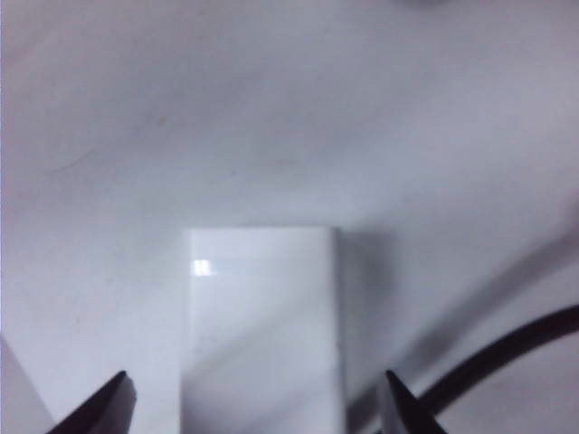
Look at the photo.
how far is the surface at (97, 307) from the surface at (14, 147) in real life
I need it in cm. Straight line: 6.8 cm.
is the surface at (106, 390) behind the surface at (232, 184) depth-wise
(Y/N) N
How far from the surface at (401, 211) is the surface at (396, 397) (cm)? Roughly 6.1 cm in a straight line.
